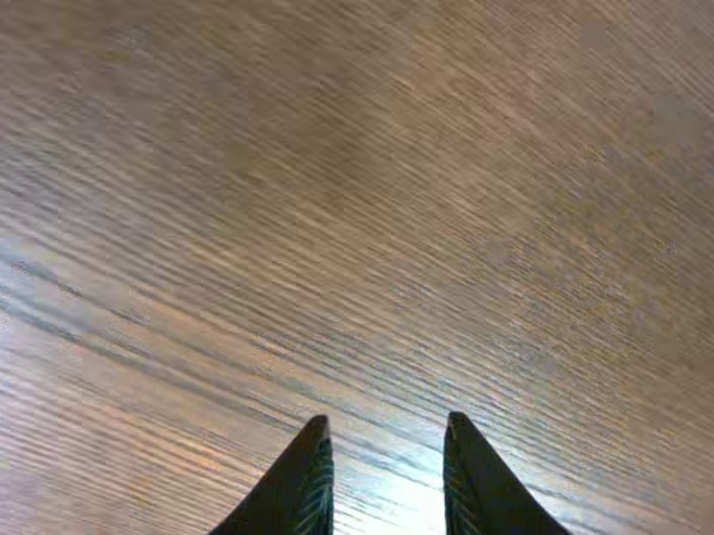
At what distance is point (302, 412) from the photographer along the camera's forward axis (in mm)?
138

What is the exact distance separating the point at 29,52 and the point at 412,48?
0.292 feet

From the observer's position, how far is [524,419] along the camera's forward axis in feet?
0.48

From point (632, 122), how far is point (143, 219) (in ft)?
0.44

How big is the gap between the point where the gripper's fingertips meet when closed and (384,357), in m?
0.04

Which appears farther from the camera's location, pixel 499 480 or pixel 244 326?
pixel 244 326

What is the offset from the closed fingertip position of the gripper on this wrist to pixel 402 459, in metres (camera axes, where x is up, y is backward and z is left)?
(-0.024, -0.049, -0.007)

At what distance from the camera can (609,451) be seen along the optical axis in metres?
0.15

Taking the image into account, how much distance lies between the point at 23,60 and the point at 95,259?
0.05 metres

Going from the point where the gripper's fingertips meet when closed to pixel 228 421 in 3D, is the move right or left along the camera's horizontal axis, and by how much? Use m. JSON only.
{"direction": "left", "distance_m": 0.042}

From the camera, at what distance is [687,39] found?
0.416 feet

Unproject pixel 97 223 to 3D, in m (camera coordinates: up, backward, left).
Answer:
(0.011, -0.123, 0.064)

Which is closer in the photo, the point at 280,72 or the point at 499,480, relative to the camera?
the point at 499,480

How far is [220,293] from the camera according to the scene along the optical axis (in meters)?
0.13

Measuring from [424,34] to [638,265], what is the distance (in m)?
0.09

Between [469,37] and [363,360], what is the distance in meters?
0.09

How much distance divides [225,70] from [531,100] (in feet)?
0.26

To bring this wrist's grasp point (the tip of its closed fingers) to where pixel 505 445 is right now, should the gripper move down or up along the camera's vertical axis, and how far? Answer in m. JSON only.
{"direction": "down", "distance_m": 0.021}

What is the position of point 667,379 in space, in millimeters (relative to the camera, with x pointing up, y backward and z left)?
(-36, -147, -100)

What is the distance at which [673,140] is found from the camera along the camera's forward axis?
13.2cm

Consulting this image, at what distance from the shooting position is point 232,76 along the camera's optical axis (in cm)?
11.9

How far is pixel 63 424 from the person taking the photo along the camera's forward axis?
132 millimetres

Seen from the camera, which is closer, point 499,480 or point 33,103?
point 499,480

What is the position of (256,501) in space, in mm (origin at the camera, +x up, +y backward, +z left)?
(-30, -64, 13)

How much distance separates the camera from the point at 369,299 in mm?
133
